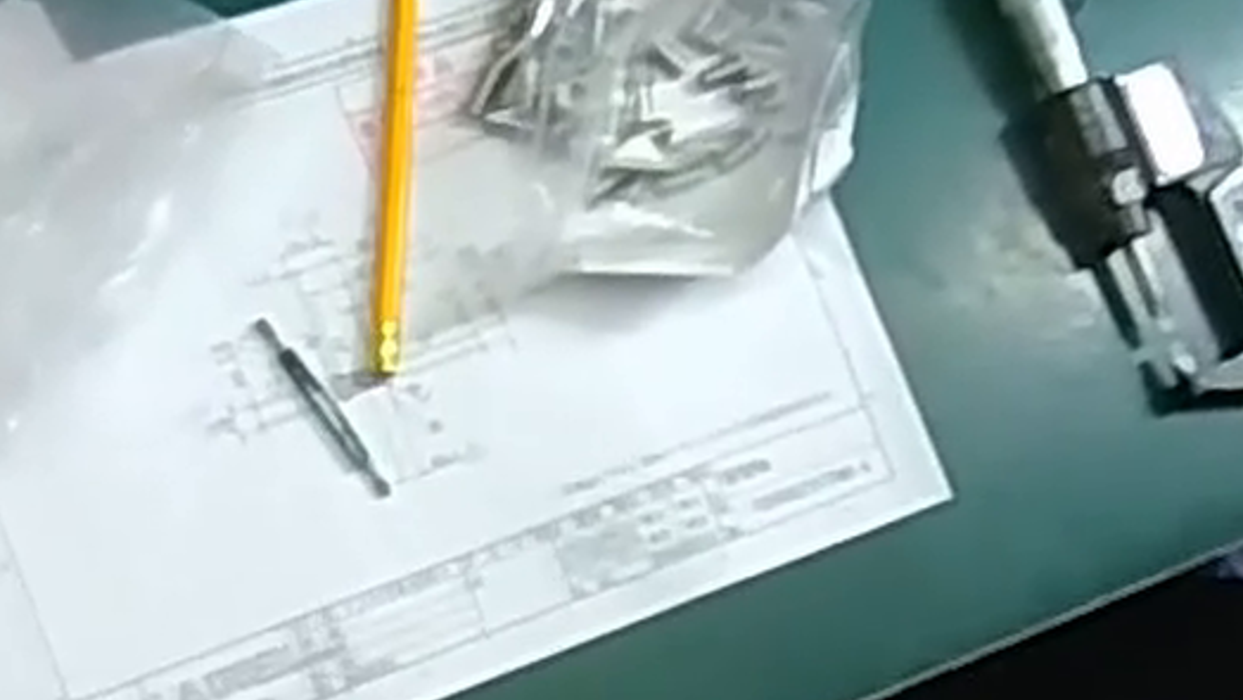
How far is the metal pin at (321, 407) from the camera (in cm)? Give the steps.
Edges: (260, 317), (389, 494)
Actual span ≈ 6.4 cm
Span in the image = √((389 - 260)² + (494 - 317)²) = 219 px
Focal length ≈ 1840 px
Distance = focal length · actual span / span in the image = 1840 · 6.4 / 219 = 53.8 cm
